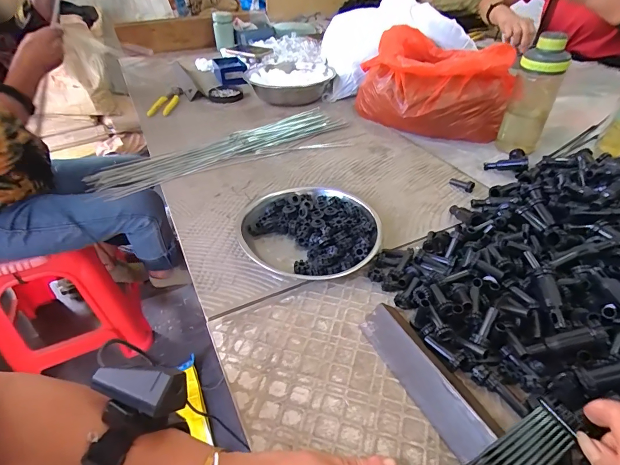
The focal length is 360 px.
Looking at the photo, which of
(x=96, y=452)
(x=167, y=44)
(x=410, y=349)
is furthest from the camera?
(x=167, y=44)

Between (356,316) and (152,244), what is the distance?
86.0 cm

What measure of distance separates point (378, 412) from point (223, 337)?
0.552 feet

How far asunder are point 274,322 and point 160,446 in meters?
0.156

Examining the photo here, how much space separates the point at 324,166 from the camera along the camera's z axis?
0.658 meters

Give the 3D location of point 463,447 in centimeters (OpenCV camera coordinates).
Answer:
(12.1, 16.9, 28.5)

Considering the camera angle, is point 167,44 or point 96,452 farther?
point 167,44

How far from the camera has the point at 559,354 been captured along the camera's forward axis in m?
0.326

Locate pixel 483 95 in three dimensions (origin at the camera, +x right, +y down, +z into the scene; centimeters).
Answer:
(33.1, -26.3, 69.1)

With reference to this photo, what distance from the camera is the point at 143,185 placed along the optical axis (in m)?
0.648

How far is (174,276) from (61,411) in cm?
105.8

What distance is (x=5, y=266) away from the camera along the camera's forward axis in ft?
3.023

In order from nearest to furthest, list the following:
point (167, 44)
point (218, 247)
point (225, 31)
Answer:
point (218, 247)
point (225, 31)
point (167, 44)

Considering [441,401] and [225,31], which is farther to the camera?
[225,31]

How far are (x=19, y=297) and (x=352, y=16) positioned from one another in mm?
1490

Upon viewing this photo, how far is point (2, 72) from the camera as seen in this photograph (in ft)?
3.173

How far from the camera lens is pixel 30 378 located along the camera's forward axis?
29.5 centimetres

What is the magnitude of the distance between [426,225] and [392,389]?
0.847 ft

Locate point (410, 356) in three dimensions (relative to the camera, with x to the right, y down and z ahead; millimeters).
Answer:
(94, 116, 338)

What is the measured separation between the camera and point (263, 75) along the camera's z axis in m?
0.971

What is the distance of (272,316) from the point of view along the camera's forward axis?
39.5 cm

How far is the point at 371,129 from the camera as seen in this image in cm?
79.1

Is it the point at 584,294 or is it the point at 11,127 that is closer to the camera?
the point at 584,294
